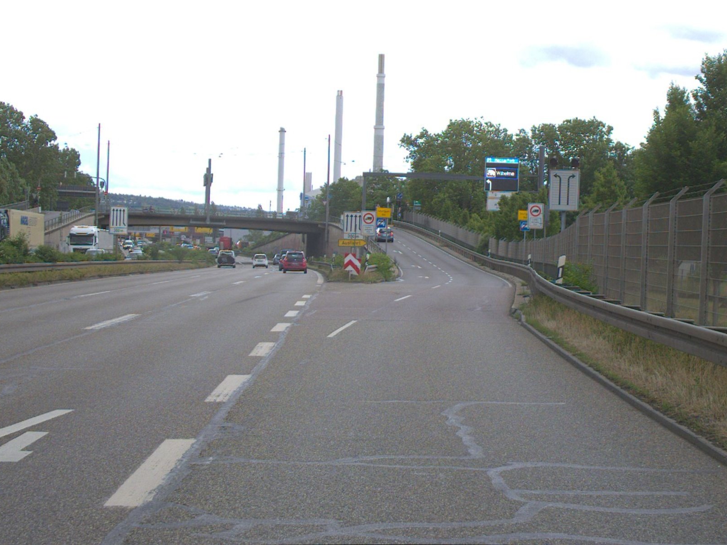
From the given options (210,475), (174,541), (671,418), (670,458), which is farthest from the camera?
(671,418)

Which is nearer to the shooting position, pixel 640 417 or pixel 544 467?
pixel 544 467

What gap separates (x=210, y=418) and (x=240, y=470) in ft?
10.1

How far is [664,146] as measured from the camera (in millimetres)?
34542

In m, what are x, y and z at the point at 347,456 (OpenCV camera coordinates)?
(-0.11, 1.28, 10.96)

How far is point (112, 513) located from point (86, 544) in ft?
2.74

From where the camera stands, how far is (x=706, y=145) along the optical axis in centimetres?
3333

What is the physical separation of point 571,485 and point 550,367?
9.97 meters

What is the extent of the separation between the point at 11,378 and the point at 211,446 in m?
6.67

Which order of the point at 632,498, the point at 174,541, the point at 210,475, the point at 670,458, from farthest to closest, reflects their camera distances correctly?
the point at 670,458 > the point at 210,475 > the point at 632,498 > the point at 174,541

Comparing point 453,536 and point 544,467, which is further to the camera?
point 544,467

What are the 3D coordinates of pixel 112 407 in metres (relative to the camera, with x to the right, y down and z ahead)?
(-2.30, 1.22, 14.30)

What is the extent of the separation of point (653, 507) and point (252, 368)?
33.6ft

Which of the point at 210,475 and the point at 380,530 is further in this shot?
the point at 210,475

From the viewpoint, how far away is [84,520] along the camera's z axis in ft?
27.2

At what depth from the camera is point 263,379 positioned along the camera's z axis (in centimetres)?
1732

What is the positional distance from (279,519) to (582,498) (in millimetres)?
1958

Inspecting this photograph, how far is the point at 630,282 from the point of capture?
92.0 ft

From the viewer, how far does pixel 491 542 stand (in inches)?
308

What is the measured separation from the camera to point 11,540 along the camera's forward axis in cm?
783

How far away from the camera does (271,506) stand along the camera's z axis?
8927 mm

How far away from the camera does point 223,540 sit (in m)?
7.79

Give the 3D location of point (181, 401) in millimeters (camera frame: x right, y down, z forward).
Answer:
(-1731, 1219, 14838)
